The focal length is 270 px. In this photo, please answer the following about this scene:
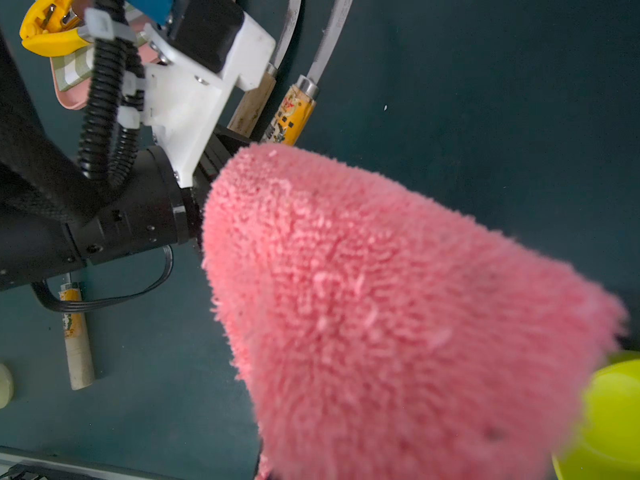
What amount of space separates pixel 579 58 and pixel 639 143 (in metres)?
0.076

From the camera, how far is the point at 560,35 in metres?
0.203

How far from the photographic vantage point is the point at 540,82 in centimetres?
20.9

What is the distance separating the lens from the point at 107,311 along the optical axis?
0.400m

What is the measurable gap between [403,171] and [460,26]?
125mm

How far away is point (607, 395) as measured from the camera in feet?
0.619

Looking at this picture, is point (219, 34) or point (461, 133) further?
point (461, 133)

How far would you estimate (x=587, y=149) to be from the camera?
200 millimetres

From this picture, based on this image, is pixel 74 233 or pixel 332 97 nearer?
pixel 74 233

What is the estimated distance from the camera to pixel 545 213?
0.690 feet

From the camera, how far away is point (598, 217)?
0.650 feet

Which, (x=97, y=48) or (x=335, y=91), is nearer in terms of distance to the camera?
(x=97, y=48)

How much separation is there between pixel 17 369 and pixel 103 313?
242 mm

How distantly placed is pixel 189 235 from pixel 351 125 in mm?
182

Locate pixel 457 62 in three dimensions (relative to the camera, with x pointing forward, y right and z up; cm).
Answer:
(23.0, 12.2, 14.7)

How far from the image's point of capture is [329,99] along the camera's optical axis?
0.893ft

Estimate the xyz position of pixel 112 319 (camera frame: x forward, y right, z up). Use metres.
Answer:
(0.397, -0.293, -0.105)
